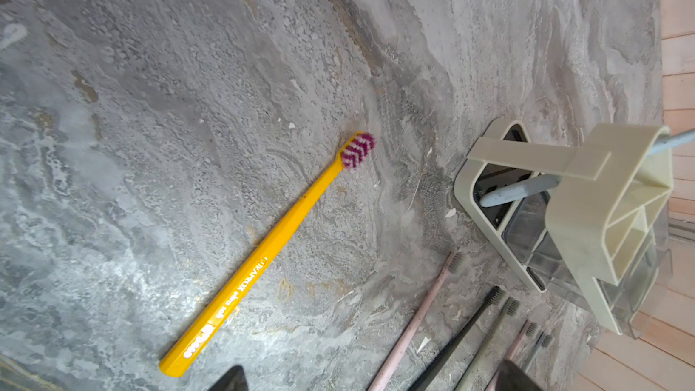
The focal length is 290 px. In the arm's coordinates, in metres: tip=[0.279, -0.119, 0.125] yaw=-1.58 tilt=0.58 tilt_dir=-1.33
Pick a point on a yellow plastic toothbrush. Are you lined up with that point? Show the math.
Yellow plastic toothbrush: at (176, 361)
Going straight down, the gripper lands at: (283, 249)
Offset right in the picture ≈ -0.066 m
Offset up in the picture ≈ -0.047 m
Picture right, in the arm's axes = (cos(yaw), sin(yaw)) = (cos(-1.58), sin(-1.58)) = (-0.009, -1.000)
Picture up, in the arm's axes = (-sin(yaw), cos(yaw)) = (1.000, -0.009)
Move = offset right * picture right + offset up * picture up = -0.066 * (-0.009, -1.000) + (-0.047) * (1.000, -0.009) = (-0.046, 0.066) m
Target = tip + move = (0.279, -0.119) + (-0.046, 0.066) = (0.233, -0.053) m
Distance to move = sqrt((-0.046)^2 + 0.066^2) = 0.080 m
Lined up (within 0.02 m)? 0.080 >= 0.02, so no
